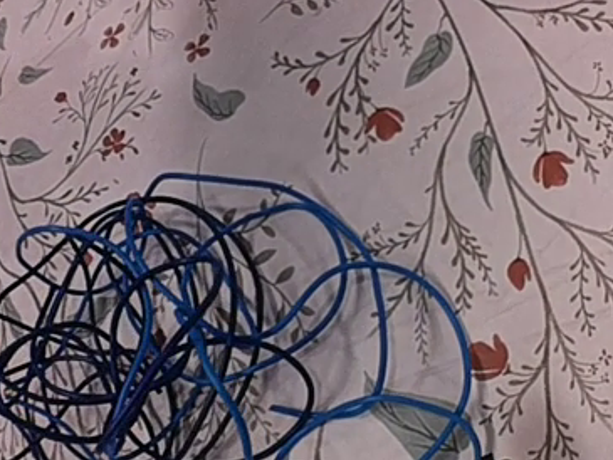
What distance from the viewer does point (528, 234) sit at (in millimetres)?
147

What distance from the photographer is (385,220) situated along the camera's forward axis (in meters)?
0.164

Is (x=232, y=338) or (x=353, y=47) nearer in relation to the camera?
(x=232, y=338)

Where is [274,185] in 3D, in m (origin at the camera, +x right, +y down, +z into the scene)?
(-0.010, -0.014, 0.176)

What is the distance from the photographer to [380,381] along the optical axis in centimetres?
13.9

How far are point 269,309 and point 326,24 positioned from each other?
10.1cm

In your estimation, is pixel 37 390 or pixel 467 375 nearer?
pixel 467 375

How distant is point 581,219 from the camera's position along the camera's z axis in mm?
142

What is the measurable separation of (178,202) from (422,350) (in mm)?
91

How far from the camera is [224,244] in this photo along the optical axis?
18.0cm

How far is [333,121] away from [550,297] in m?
0.087

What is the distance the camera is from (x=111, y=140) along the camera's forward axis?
0.719ft

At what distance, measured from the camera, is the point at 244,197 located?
0.186 metres

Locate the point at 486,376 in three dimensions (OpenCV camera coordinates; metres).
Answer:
(0.046, 0.039, 0.141)

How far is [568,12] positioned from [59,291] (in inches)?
7.70

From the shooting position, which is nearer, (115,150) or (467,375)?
(467,375)

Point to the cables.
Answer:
[126,350]

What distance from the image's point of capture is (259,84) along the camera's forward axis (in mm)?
197
